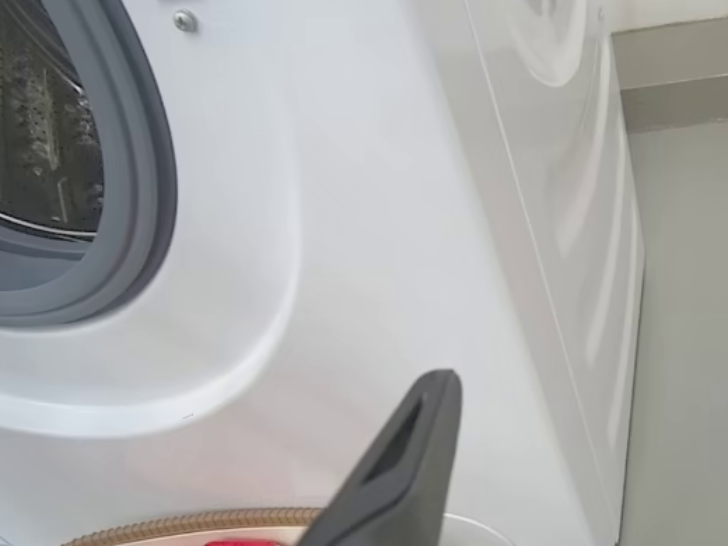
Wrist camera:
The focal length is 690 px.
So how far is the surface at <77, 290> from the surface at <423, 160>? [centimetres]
24.3 cm
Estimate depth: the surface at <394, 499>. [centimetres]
7.9 cm
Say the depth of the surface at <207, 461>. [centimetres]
48.3 cm
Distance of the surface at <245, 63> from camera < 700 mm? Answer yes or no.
yes
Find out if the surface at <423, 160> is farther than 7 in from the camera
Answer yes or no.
yes
